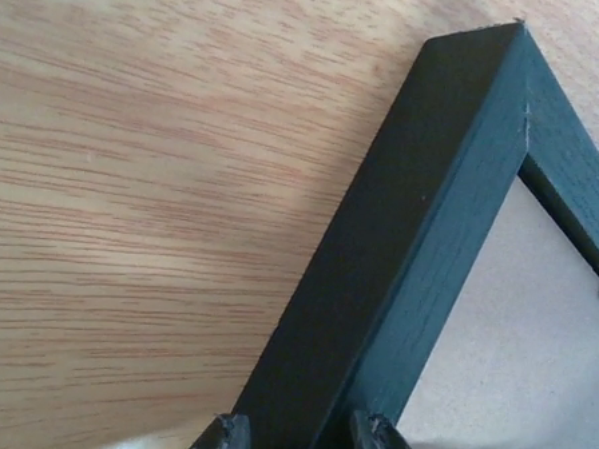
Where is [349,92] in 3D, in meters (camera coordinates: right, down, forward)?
(0.010, -0.027, 0.112)

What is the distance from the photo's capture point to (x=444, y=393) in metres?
0.13

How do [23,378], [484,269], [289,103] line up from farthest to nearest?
[484,269], [289,103], [23,378]

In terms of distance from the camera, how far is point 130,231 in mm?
89

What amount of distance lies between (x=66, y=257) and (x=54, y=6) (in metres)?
0.04

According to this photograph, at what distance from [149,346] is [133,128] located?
0.04 metres

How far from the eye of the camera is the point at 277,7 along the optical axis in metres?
0.10

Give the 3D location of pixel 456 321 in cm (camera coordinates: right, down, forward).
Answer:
(3.8, 2.3, 12.5)

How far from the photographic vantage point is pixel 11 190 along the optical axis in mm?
77

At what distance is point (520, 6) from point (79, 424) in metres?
0.14

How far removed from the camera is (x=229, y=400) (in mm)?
105

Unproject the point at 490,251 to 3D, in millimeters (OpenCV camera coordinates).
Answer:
(46, 7, 126)

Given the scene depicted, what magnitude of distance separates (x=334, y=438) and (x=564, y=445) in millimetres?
124

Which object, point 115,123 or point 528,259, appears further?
point 528,259

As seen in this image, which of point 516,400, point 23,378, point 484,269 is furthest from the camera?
point 516,400

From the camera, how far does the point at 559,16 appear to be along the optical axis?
0.497ft

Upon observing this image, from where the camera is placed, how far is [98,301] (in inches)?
3.42

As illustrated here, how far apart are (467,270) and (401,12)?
5.8cm

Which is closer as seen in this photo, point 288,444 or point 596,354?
point 288,444

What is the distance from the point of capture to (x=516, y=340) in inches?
5.55

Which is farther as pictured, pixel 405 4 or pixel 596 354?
pixel 596 354

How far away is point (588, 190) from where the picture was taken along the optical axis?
13.1 centimetres

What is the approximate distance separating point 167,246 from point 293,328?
3.1 centimetres
